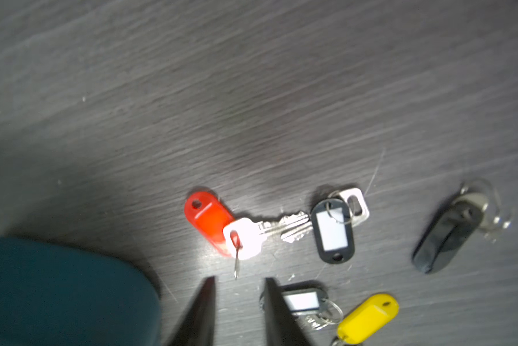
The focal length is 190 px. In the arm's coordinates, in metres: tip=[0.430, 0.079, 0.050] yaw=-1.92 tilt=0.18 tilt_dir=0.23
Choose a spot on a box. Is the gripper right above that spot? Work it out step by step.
Box: pixel (51, 286)
Going straight down, the gripper lands at: (252, 240)
Offset right in the image: about -0.110 m
Offset up in the image: about -0.013 m
Image right, in the arm's axes = (cos(yaw), sin(yaw)) = (cos(-1.92), sin(-1.92)) = (-0.342, -0.940)
Image up, in the arm's axes = (-sin(yaw), cos(yaw)) = (0.940, -0.342)
Move = offset right * image right + offset up * image up = -0.110 * (-0.342, -0.940) + (-0.013) * (0.940, -0.342) = (0.025, 0.108) m
Target = tip + move = (0.430, 0.079) + (0.025, 0.108) = (0.455, 0.187) m
Distance to move = sqrt(0.025^2 + 0.108^2) = 0.111 m
Lined up (within 0.02 m)? 0.111 >= 0.02, so no
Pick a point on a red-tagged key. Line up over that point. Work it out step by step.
Red-tagged key: pixel (210, 219)
Going straight down, the gripper lands at: (252, 240)
Offset right in the image: about -0.026 m
Offset up in the image: about 0.014 m
Image right, in the arm's axes = (cos(yaw), sin(yaw)) = (cos(-1.92), sin(-1.92)) = (-0.342, -0.940)
Image up, in the arm's axes = (-sin(yaw), cos(yaw)) = (0.940, -0.342)
Move = offset right * image right + offset up * image up = -0.026 * (-0.342, -0.940) + 0.014 * (0.940, -0.342) = (0.022, 0.020) m
Target = tip + move = (0.430, 0.079) + (0.022, 0.020) = (0.452, 0.099) m
Distance to move = sqrt(0.022^2 + 0.020^2) = 0.030 m
Lined up to begin with (within 0.02 m)? 0.030 >= 0.02, so no
